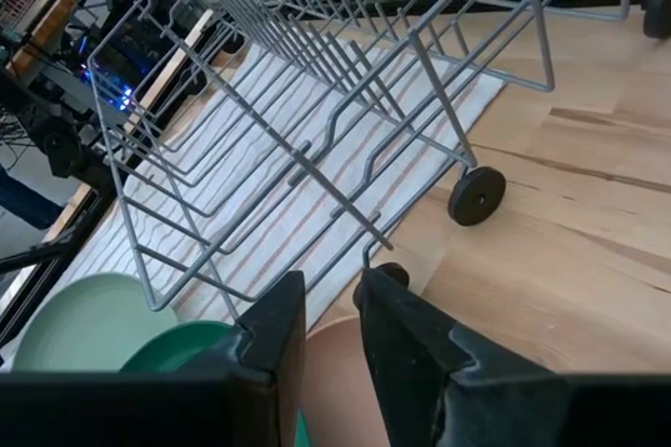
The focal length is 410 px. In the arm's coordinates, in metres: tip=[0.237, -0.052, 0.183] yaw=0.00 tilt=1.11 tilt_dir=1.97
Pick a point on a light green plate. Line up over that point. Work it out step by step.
Light green plate: at (93, 325)
Going straight down, the gripper lands at: (521, 411)
Gap right in the image ≈ -0.389 m
Gap up in the image ≈ 0.117 m
Image right, in the arm's axes = (cos(yaw), sin(yaw)) = (cos(0.00), sin(0.00)) = (1.000, 0.000)
Image up, in the arm's axes = (-sin(yaw), cos(yaw)) = (0.000, 1.000)
Move = gap right × image right + gap up × image up = -0.389 × (1.000, 0.000) + 0.117 × (0.000, 1.000) = (-0.389, 0.117) m
Target = tip + move = (0.237, -0.052) + (-0.389, 0.117) = (-0.152, 0.065) m
Distance to move = √((-0.389)² + 0.117²) = 0.406 m
Lined up before the move (within 0.02 m)? 0.406 ≥ 0.02, so no
